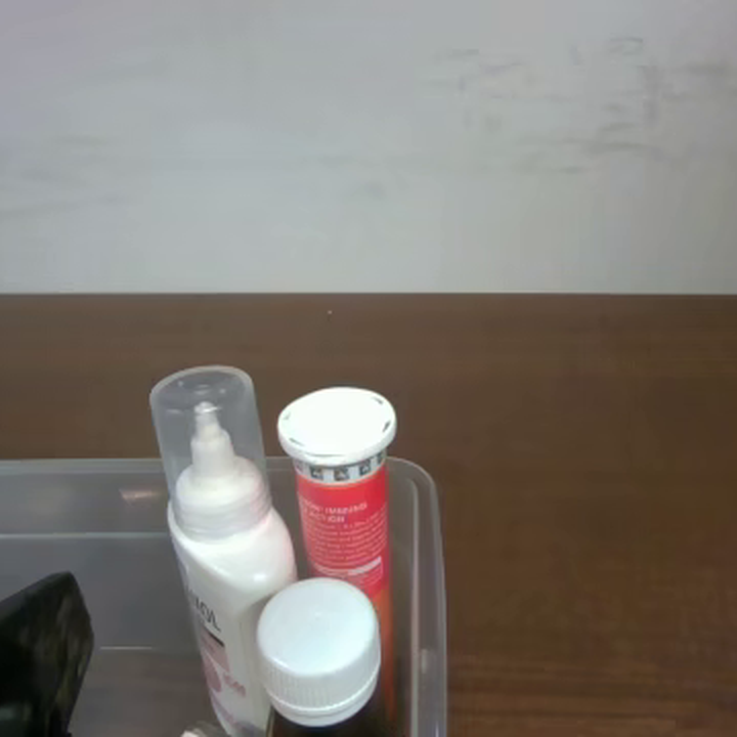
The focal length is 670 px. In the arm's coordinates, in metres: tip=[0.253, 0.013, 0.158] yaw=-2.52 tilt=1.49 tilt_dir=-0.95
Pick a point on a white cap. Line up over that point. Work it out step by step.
White cap: pixel (320, 641)
Going straight down, the gripper lands: below the picture
Error right in the picture ~ -0.022 m
Error up in the picture ~ 0.041 m
Picture right, in the arm's axes = (cos(yaw), sin(yaw)) = (cos(-2.52), sin(-2.52)) = (-0.813, -0.582)
Picture up, in the arm's axes = (-sin(yaw), cos(yaw)) = (0.582, -0.813)
Move = error right * picture right + error up * picture up = -0.022 * (-0.813, -0.582) + 0.041 * (0.582, -0.813) = (0.042, -0.021) m
Target = tip + move = (0.253, 0.013) + (0.042, -0.021) = (0.295, -0.008) m
Distance to move = sqrt(0.042**2 + (-0.021)**2) = 0.047 m
Lined up to begin with (within 0.02 m)? 0.047 >= 0.02, so no
